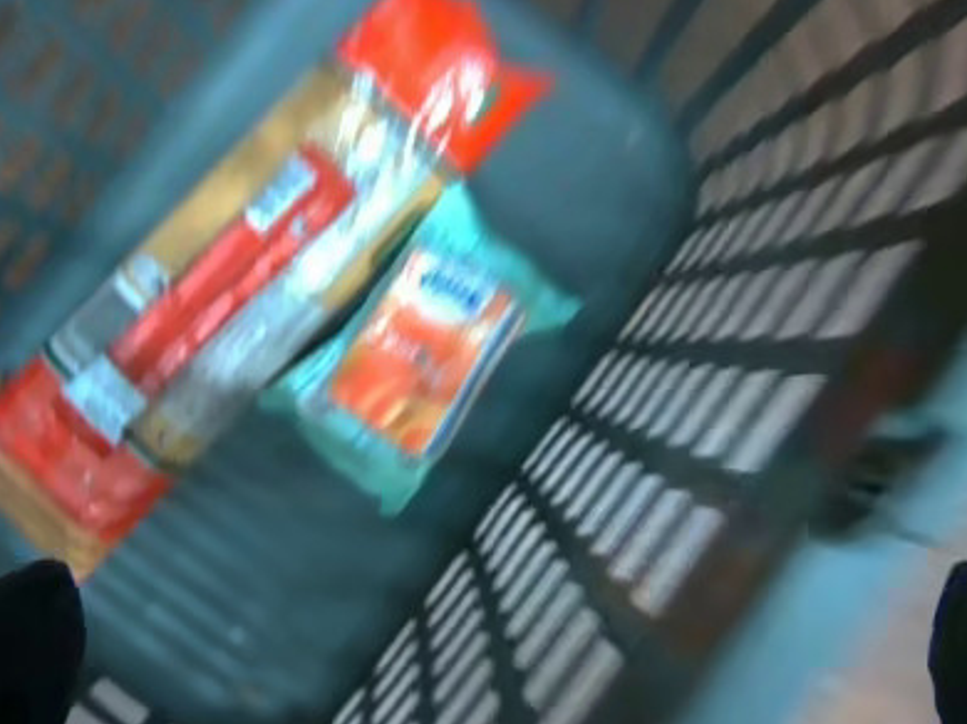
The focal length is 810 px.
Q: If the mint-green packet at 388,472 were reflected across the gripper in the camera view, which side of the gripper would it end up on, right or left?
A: right
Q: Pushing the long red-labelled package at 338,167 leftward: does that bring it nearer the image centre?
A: no
